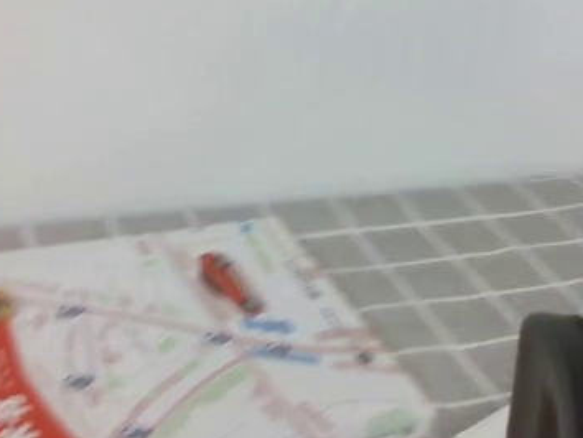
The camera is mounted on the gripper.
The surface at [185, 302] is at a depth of 0.501m.
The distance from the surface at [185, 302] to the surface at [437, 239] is 0.191m.
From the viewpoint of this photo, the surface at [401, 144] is 0.655m away.
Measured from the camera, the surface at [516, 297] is 0.576m away.
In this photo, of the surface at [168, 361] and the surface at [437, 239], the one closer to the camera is the surface at [168, 361].
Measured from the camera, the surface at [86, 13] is 0.525m away.
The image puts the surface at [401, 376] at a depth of 0.470m.
